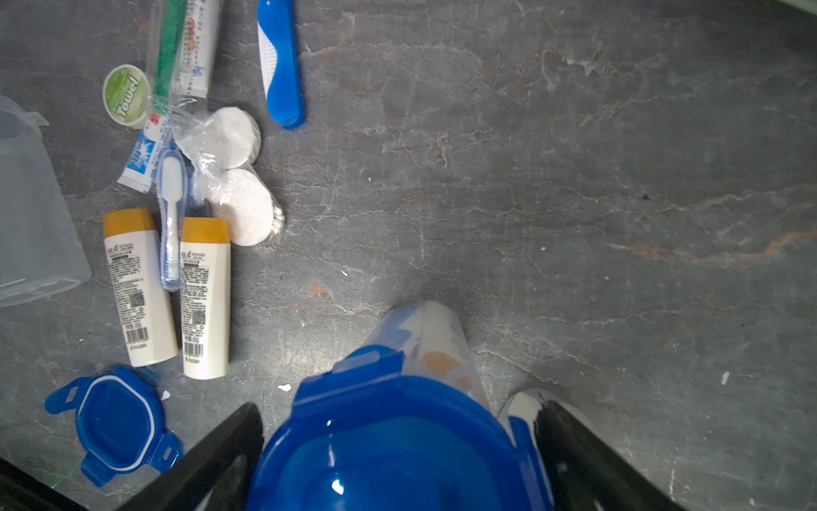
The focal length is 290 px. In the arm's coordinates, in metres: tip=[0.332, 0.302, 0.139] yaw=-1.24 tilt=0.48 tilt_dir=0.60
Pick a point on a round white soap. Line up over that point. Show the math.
Round white soap: pixel (236, 123)
Where the gripper would land: (402, 417)
Offset right in the picture ≈ -0.146 m
Offset up in the picture ≈ 0.145 m
Picture right, in the arm's axes = (cos(yaw), sin(yaw)) = (cos(-1.24), sin(-1.24)) = (0.325, -0.946)
Picture up, in the arm's axes = (-sin(yaw), cos(yaw)) = (0.946, 0.325)
Move = offset right · picture right + offset up · picture up = -0.146 · (0.325, -0.946) + 0.145 · (0.946, 0.325) = (0.090, 0.185) m
Target = tip + move = (0.332, 0.302) + (0.090, 0.185) = (0.422, 0.487) m
Distance to move = √(0.090² + 0.185²) = 0.206 m
Lined up before moving (within 0.02 m)? 0.206 ≥ 0.02, so no
